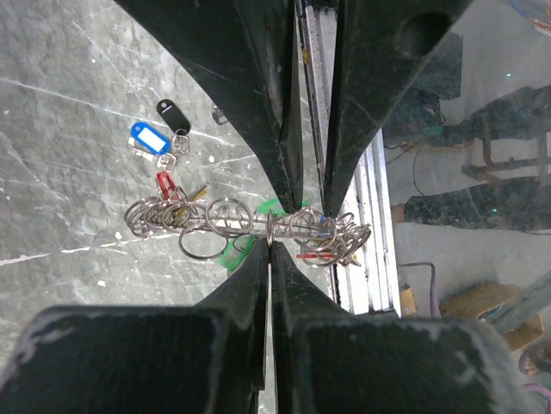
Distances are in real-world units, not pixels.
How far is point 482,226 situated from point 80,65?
592 mm

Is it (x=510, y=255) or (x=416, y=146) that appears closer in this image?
(x=416, y=146)

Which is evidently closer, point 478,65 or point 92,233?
point 92,233

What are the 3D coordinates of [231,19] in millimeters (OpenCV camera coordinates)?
(-7, -28, 50)

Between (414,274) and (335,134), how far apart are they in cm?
47.1

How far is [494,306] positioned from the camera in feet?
1.740

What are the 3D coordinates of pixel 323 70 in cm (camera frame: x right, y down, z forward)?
(6.4, -18.3, 44.2)

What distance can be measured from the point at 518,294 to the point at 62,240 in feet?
2.185

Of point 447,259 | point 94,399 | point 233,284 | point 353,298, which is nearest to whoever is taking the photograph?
point 94,399

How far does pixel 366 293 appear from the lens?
468 mm

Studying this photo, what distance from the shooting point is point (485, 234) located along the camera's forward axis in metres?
0.520

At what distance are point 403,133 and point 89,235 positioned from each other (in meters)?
0.432

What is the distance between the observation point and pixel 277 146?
0.276 ft

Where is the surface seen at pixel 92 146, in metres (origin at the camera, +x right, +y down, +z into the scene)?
(-0.210, -0.072, 0.385)

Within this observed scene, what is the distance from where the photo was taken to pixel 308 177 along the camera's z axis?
0.443 meters

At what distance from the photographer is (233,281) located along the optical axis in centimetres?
9.5

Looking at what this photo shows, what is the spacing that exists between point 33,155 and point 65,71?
4.01 inches

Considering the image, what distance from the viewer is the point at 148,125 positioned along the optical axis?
397 mm

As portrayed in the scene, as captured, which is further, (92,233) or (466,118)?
(466,118)

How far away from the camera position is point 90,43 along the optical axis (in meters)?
0.381

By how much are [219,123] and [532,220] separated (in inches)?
20.39

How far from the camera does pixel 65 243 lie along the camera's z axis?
1.255ft

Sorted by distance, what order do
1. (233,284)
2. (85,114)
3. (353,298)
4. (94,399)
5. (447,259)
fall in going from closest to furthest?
(94,399), (233,284), (85,114), (353,298), (447,259)
